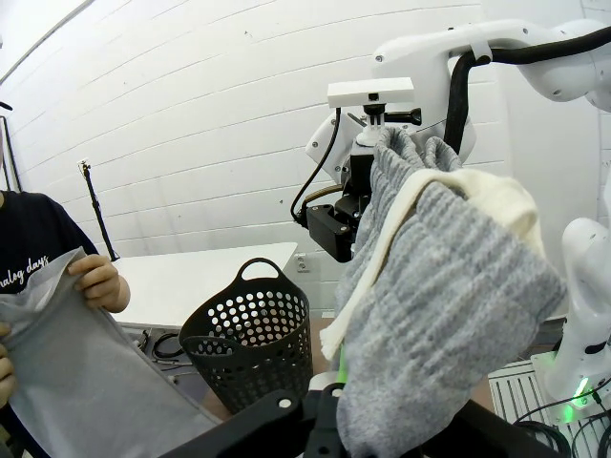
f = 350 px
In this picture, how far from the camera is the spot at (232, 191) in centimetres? 185 cm
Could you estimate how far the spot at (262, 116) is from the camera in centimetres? 168 cm
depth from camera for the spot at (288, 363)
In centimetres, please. 54 cm
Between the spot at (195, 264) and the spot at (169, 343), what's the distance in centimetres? 124 cm
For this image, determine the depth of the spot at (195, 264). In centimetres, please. 140 cm
